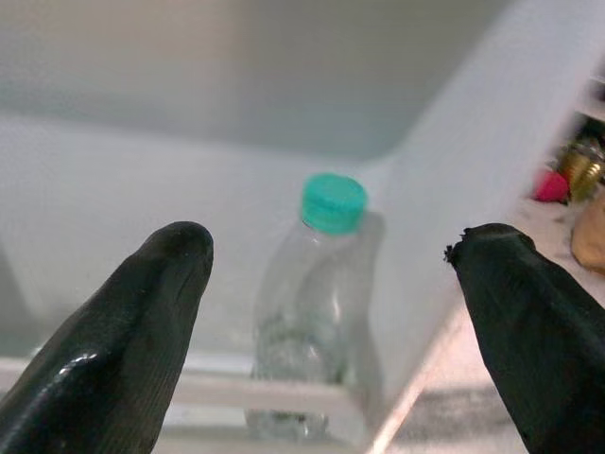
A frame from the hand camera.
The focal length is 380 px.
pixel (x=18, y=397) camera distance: 5.5 cm.
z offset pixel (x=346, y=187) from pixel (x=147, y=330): 9.9 cm.
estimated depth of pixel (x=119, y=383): 5.9 cm.
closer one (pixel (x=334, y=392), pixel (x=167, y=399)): Pixel (x=167, y=399).
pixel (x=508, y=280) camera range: 7.8 cm.
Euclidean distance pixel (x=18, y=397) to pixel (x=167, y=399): 2.8 cm.
